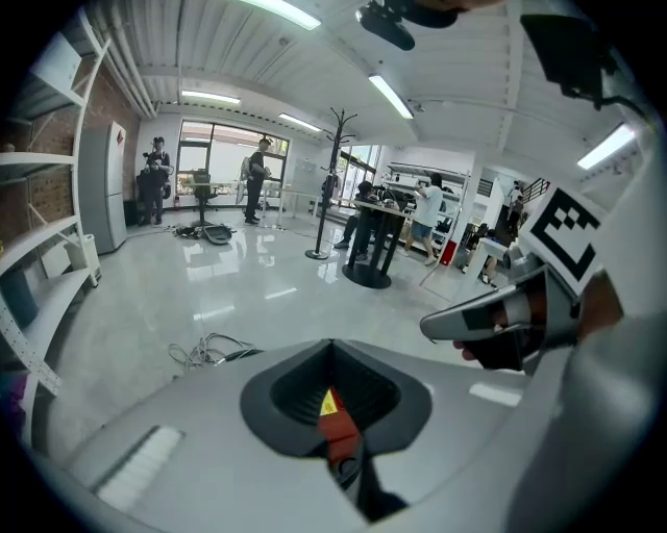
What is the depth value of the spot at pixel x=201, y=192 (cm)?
Looks like 201.5 centimeters.
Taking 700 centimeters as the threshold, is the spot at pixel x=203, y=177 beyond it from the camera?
No.
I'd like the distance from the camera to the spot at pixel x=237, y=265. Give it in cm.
131.2 centimeters.
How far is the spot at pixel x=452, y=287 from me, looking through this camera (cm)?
Somewhere near 182.9 centimeters.
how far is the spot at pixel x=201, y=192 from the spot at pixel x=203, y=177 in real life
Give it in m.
I get 1.808 meters.
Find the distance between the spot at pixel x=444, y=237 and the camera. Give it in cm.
The depth is 292.2 centimeters.
